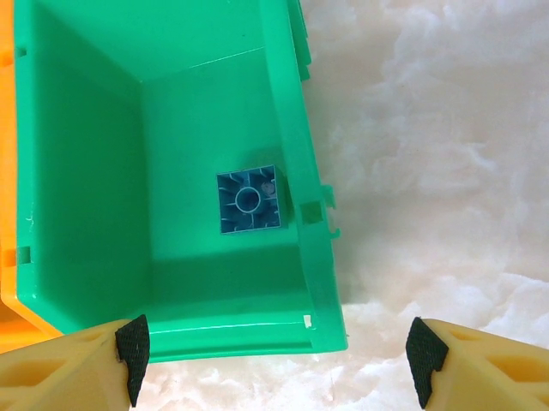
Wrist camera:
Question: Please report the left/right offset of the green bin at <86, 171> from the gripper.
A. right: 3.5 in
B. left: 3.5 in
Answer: B. left: 3.5 in

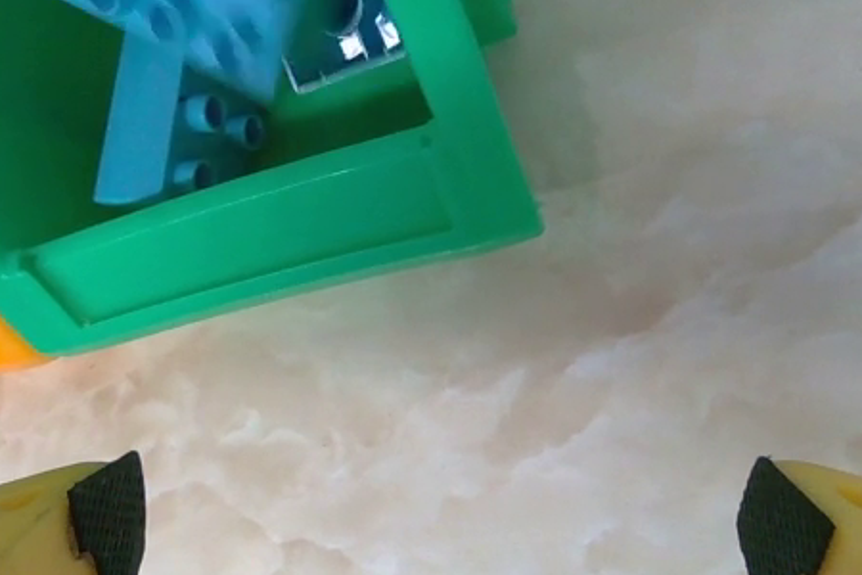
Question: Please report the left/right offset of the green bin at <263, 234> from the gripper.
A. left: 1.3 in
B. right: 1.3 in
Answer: A. left: 1.3 in

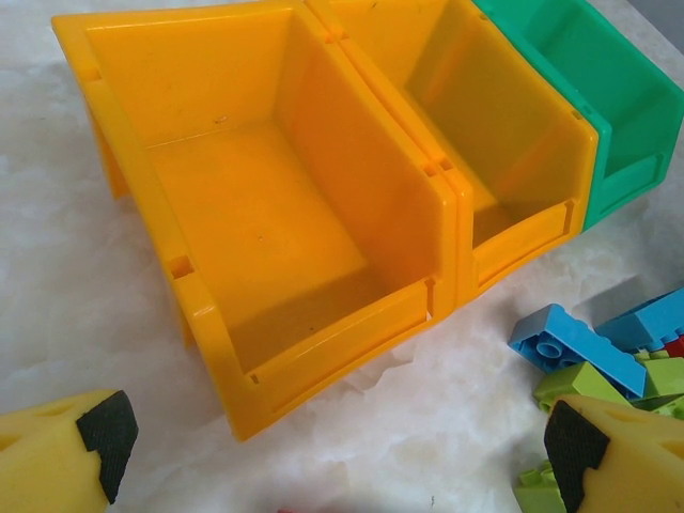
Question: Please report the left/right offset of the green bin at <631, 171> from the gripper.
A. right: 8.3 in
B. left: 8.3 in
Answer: A. right: 8.3 in

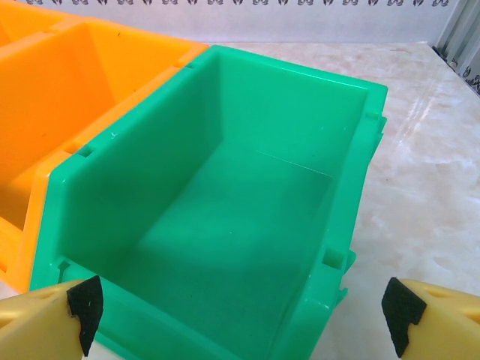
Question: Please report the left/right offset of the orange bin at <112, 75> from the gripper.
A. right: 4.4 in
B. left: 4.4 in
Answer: B. left: 4.4 in

